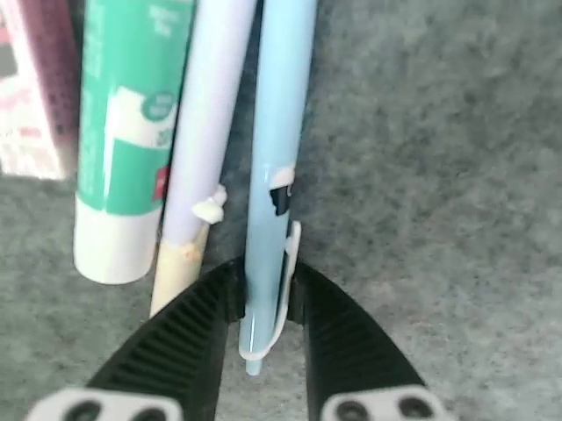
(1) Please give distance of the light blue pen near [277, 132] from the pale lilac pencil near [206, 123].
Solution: roughly 2 centimeters
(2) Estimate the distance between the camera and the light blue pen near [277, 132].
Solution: roughly 10 centimeters
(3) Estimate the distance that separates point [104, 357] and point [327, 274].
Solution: roughly 9 centimeters
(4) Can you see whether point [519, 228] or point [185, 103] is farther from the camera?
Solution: point [519, 228]
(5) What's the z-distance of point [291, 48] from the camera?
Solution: roughly 9 centimeters
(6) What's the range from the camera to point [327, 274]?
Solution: roughly 13 centimeters
